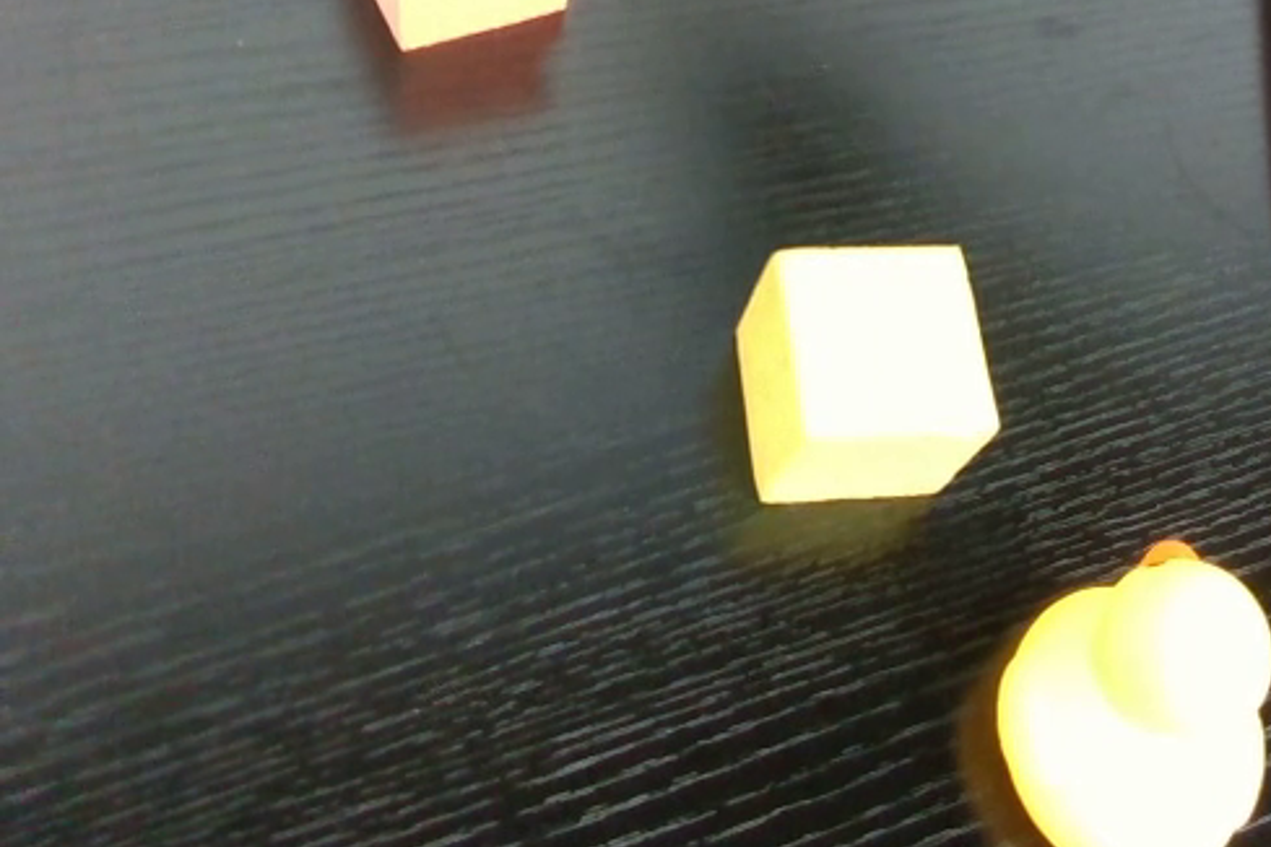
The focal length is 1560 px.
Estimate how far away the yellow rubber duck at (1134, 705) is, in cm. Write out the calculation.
Actual size ≈ 4.6 cm
Edges: (996, 705), (1261, 705)
Size in pixels = 1261 - 996 = 265 px
Depth = focal length * actual size / size in pixels = 1560 * 4.6 / 265 = 27.1 cm
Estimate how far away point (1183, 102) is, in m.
0.377
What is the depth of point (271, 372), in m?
0.289
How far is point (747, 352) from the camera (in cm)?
30.5
